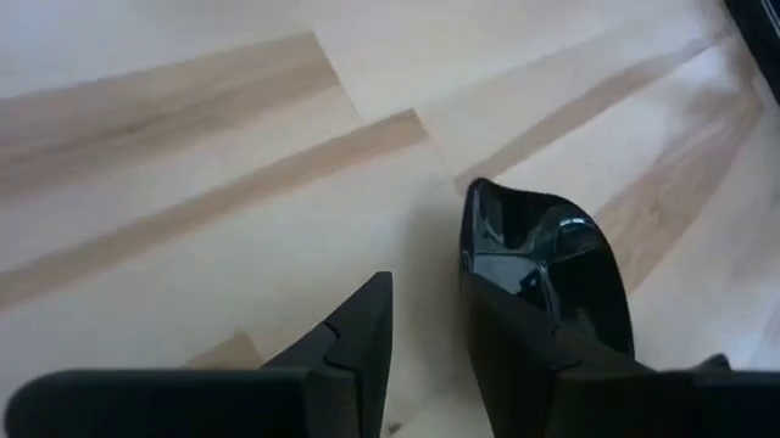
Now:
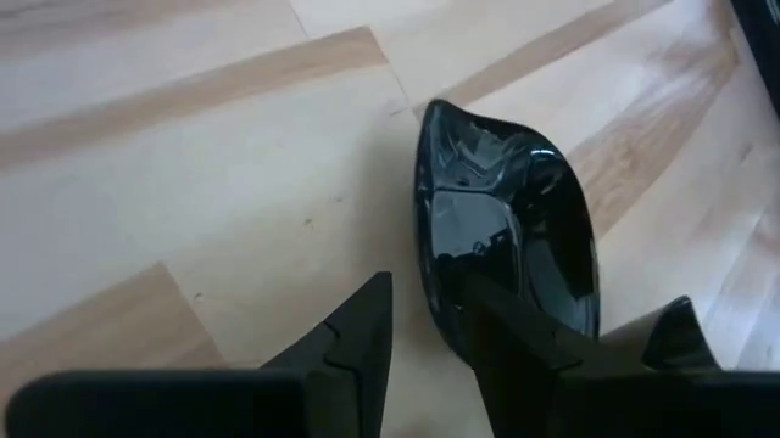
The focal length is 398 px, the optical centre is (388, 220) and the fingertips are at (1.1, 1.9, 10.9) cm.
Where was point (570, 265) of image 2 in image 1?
[603, 320]
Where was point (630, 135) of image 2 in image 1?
[657, 189]
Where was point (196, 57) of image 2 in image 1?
[271, 149]
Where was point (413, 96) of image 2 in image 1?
[454, 168]
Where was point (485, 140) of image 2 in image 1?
[520, 210]
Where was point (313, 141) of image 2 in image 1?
[367, 215]
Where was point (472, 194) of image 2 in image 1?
[510, 256]
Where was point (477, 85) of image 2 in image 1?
[510, 154]
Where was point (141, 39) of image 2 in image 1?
[229, 137]
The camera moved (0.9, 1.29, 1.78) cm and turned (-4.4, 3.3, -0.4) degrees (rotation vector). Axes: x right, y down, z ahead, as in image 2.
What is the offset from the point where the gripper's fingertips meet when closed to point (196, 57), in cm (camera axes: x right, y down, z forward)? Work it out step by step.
Match in image 1: (271, 149)
Lens distortion: small
Corrected for the turn = (271, 149) rotated by (4.4, -3.3, 0.4) degrees = (244, 114)
Disparity in y = 114 - 57 = 57 px
Pixels from centre = 114 - 220 = -106 px
Depth = (focal length * move down - pixels from centre * move ahead) / disparity = (398 * 1.29 - (-106) * 1.78) / 57 = (513.42 - (-188.68)) / 57 = 702.1 / 57 = 12.3 cm
Right of the camera = (x - centre x) * depth / focal length = (196 - 388) * 12.3 / 398 = -5.9 cm
Down from the camera = (y - centre y) * depth / focal length = (57 - 220) * 12.3 / 398 = -5.0 cm
Offset = (right, down, depth) - fingertips = (-5.9, -5.0, 12.3) - (1.1, 1.9, 10.9) = (-7.0, -6.9, 1.4) cm
Between the fingers? no
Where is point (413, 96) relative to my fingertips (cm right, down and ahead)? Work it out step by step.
Match in image 1: (454, 168)
Lens distortion: small
Corrected for the turn = (454, 168) rotated by (4.4, -3.3, 0.4) degrees = (432, 137)
Disparity in y = 137 - 96 = 41 px
Pixels from centre = 137 - 220 = -83 px
Depth = (focal length * move down - pixels from centre * move ahead) / disparity = (398 * 1.29 - (-83) * 1.78) / 41 = (513.42 - (-147.74)) / 41 = 661.16 / 41 = 16.1 cm
Right of the camera = (x - centre x) * depth / focal length = (413 - 388) * 16.1 / 398 = 1.0 cm
Down from the camera = (y - centre y) * depth / focal length = (96 - 220) * 16.1 / 398 = -5.0 cm
Offset = (right, down, depth) - fingertips = (1.0, -5.0, 16.1) - (1.1, 1.9, 10.9) = (-0.1, -6.9, 5.2) cm
Between the fingers? no
